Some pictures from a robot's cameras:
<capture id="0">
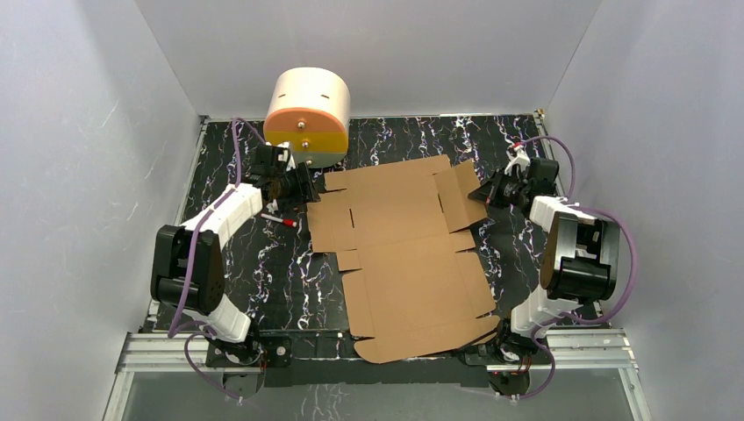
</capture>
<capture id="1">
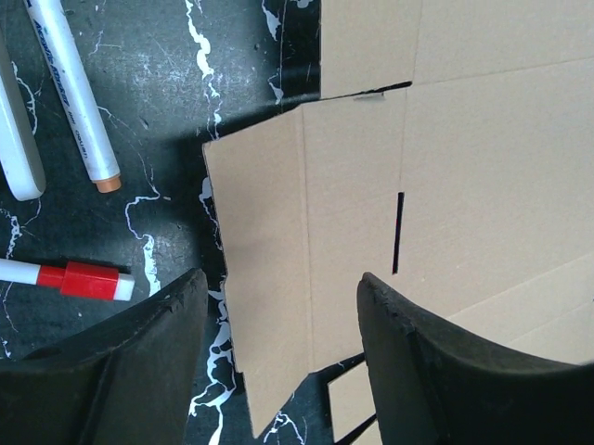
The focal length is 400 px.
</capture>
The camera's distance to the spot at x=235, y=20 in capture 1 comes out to 0.192 m.
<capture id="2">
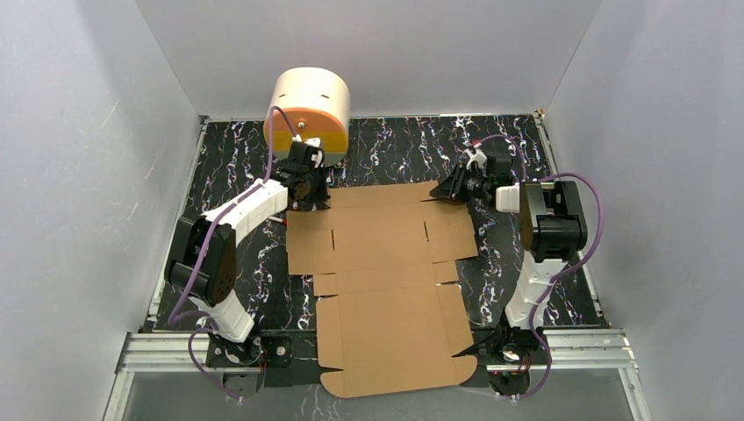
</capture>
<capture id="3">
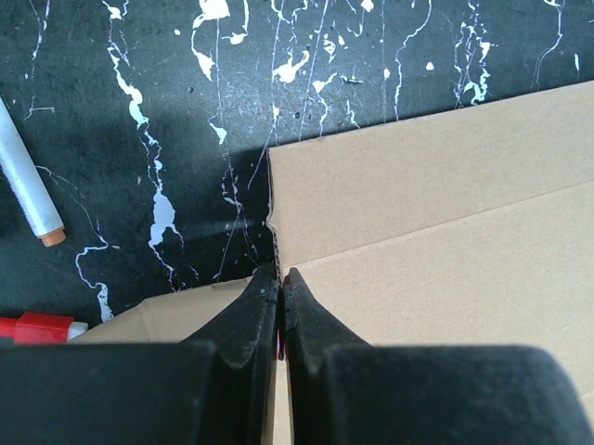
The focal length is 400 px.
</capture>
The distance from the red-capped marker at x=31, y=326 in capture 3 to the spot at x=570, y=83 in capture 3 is 0.335 m.
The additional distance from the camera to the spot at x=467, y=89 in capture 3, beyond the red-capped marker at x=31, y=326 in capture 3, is 0.046 m.
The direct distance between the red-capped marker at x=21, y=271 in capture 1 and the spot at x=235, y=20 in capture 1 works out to 0.151 m.
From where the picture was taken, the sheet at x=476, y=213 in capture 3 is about 0.211 m away.
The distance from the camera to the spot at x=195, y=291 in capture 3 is 0.202 m.
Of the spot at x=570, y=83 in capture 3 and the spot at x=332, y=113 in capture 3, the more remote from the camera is the spot at x=570, y=83 in capture 3.
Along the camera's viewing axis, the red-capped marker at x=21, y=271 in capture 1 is 0.173 m out.
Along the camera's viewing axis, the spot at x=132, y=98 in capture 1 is 0.182 m out.
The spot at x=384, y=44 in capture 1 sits 0.198 m from the camera.
